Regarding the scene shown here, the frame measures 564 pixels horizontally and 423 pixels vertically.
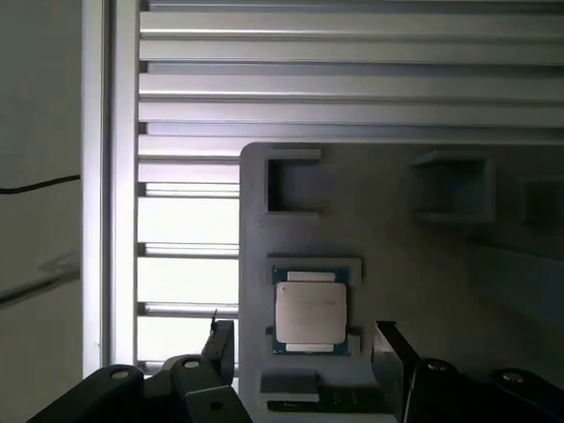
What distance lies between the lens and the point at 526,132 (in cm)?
25.3

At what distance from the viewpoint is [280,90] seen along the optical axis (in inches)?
9.91

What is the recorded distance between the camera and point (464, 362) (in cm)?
25.0

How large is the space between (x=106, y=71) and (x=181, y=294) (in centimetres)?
15.4

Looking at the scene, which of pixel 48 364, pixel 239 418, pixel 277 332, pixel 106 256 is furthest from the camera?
pixel 48 364

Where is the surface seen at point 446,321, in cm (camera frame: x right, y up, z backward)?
(10.5, -7.0, -24.9)

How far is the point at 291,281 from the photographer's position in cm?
23.5

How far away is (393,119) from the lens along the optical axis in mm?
252

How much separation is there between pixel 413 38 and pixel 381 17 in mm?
24

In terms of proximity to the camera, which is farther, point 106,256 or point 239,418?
point 106,256

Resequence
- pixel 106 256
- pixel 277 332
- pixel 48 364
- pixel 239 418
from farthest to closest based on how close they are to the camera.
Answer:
pixel 48 364, pixel 106 256, pixel 277 332, pixel 239 418

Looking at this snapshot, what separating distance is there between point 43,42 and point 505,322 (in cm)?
127.6

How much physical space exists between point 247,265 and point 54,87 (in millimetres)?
1099

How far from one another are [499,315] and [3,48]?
1340 millimetres

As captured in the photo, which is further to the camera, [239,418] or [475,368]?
[475,368]

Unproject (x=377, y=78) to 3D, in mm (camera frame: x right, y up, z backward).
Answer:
(61, 85, -252)

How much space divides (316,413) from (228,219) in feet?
0.42

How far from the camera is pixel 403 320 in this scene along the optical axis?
24.9cm

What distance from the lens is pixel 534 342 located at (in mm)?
250

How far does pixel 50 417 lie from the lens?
0.08m

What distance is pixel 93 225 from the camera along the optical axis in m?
0.25

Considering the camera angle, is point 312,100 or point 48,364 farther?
point 48,364

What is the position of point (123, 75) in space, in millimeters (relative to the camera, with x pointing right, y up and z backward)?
(-103, 88, -251)
